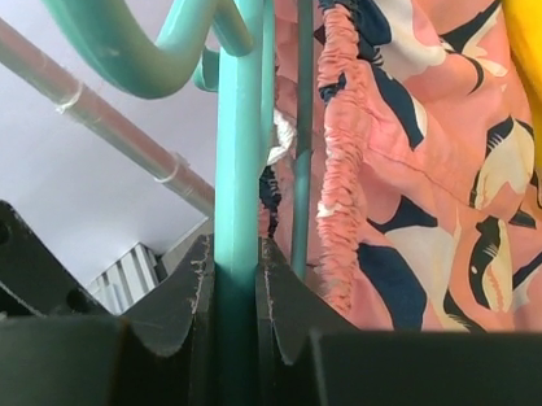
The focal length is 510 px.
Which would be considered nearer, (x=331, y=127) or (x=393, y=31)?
(x=331, y=127)

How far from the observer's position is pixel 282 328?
80 millimetres

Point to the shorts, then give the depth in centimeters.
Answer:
(415, 178), 20.8 centimeters

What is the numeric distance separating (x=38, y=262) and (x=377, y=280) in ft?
0.387

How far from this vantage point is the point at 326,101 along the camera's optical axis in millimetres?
158

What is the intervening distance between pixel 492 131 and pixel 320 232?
0.510ft

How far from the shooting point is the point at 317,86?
0.165m

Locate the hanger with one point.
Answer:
(241, 74)

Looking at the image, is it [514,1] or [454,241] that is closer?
[454,241]

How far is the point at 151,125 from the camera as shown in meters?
0.610

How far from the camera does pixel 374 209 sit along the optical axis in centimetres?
19.6

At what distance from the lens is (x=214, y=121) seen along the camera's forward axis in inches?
25.40

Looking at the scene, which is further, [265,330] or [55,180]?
[55,180]

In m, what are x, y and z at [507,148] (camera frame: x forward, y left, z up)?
(0.270, -0.124, 0.029)

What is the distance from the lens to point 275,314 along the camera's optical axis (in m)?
0.088

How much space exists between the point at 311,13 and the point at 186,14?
0.093m

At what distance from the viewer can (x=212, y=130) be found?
653 mm

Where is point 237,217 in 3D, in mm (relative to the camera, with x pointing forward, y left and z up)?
(114, 7, -3)

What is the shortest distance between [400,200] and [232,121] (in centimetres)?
11.0
